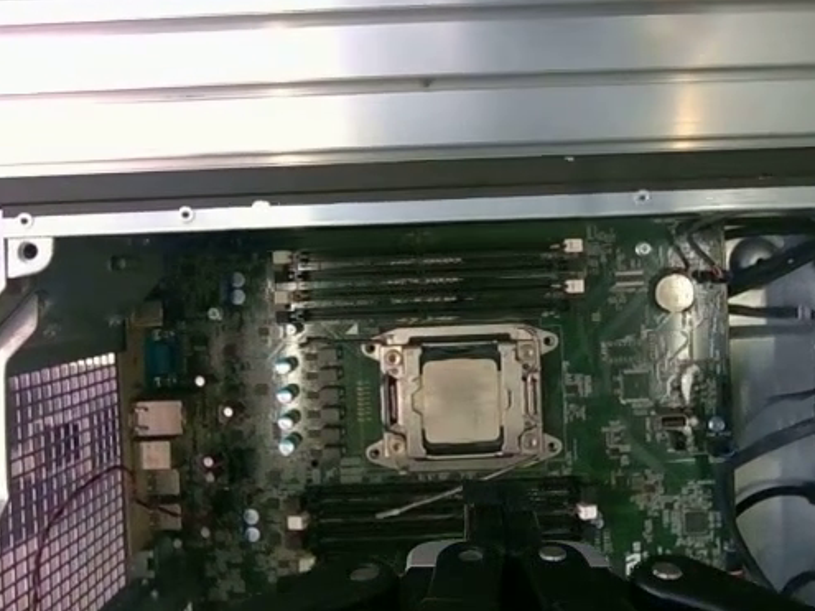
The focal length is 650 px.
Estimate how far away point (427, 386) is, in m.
0.341
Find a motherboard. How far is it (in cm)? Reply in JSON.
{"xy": [339, 376], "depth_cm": 34.7}
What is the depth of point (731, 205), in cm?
20.0
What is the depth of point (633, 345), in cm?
34.9
